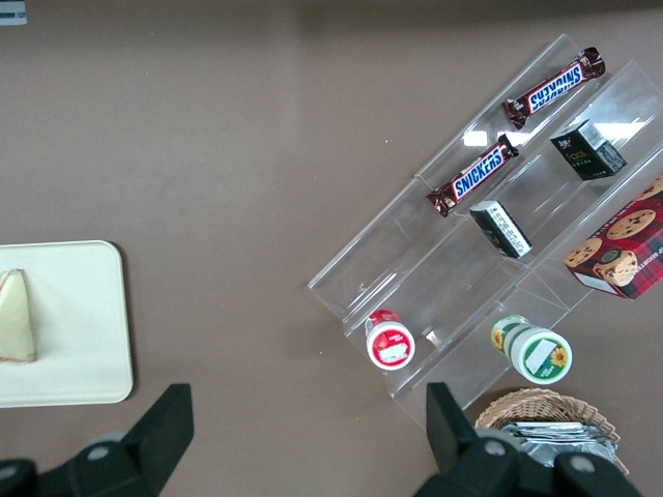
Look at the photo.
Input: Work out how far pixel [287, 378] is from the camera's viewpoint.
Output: Maybe 638 millimeters.
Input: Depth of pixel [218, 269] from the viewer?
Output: It's roughly 625 millimeters from the lens.
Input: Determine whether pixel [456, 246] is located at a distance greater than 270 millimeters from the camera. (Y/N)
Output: Y
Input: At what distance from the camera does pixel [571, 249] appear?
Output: 520 millimeters.
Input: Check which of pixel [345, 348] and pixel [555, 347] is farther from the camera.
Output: Looks like pixel [345, 348].
